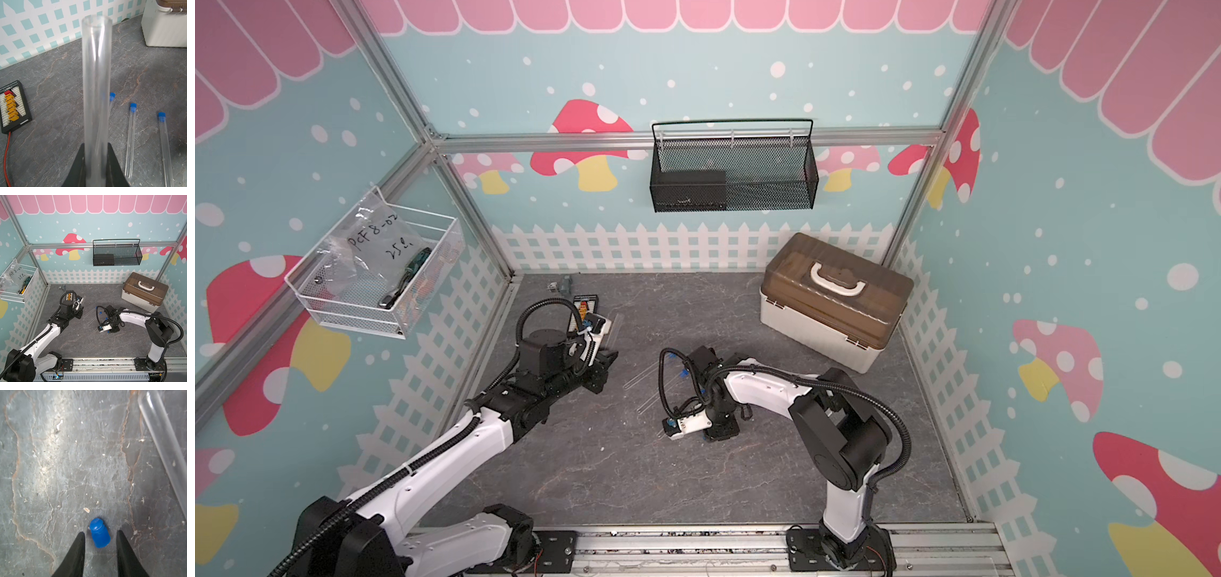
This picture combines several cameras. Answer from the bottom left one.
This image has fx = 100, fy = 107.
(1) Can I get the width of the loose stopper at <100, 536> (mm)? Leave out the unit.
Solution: 16
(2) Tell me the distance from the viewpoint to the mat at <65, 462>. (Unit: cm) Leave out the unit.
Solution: 9.4
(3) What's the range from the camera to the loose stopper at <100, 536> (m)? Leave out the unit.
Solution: 0.101
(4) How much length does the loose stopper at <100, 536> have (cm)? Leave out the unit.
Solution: 2.8
